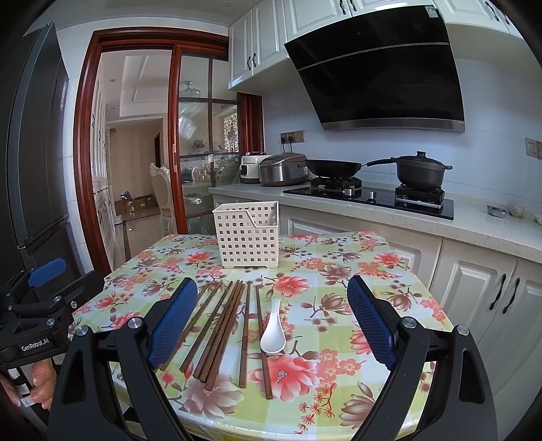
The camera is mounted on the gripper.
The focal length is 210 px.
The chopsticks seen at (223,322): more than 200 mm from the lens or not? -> yes
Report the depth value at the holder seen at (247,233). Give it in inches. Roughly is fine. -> approximately 19 in
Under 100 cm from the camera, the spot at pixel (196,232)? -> no
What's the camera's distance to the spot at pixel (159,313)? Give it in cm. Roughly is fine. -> approximately 8 cm
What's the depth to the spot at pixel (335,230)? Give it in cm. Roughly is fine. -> approximately 79 cm
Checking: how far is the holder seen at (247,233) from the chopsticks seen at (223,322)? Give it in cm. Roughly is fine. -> approximately 21 cm
